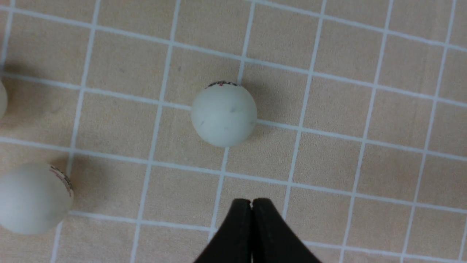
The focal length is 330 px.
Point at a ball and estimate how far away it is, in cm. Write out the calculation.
Pixel: (224, 111)
Endpoints: (201, 91), (247, 137)
Apparent span = sqrt((247 - 201)**2 + (137 - 91)**2) = 65 px
Real span ~ 3.7 cm
Depth = focal length * real span / apparent span = 330 * 3.7 / 65 = 18.8 cm
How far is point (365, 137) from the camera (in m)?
0.238
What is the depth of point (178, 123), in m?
0.218
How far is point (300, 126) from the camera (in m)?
0.230
